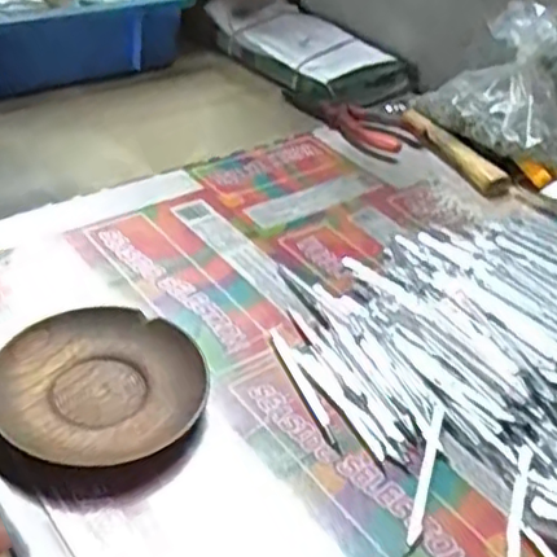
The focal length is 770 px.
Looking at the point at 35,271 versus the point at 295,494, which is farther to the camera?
the point at 35,271

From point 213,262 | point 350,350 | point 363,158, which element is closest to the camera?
point 350,350

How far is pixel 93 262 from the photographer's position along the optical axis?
0.519m

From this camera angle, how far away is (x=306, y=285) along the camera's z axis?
1.701 feet

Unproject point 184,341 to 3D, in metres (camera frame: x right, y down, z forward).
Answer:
(-0.054, 0.036, 0.441)

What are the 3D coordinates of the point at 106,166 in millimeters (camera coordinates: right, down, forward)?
(-138, -90, 610)

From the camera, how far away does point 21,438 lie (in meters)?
0.382

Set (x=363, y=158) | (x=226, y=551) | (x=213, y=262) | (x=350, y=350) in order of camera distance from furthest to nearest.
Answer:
1. (x=363, y=158)
2. (x=213, y=262)
3. (x=350, y=350)
4. (x=226, y=551)

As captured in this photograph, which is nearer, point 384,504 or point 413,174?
point 384,504

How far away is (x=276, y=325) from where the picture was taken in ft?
1.590

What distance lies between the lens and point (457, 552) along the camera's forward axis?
1.223 feet

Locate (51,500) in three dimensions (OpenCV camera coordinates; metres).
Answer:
(-0.110, 0.107, 0.367)

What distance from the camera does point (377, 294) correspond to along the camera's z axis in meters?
0.509

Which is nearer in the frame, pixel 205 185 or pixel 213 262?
pixel 213 262

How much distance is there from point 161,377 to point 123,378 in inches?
0.84

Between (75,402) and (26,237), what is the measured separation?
17.0cm

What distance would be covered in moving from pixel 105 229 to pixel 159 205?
4.9 cm

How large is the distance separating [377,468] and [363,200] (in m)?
0.269

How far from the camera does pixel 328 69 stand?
2.422ft

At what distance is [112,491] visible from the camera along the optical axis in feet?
1.229

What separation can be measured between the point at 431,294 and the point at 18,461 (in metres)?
0.269

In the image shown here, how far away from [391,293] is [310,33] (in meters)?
0.393

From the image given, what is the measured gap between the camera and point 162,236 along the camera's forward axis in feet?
1.795
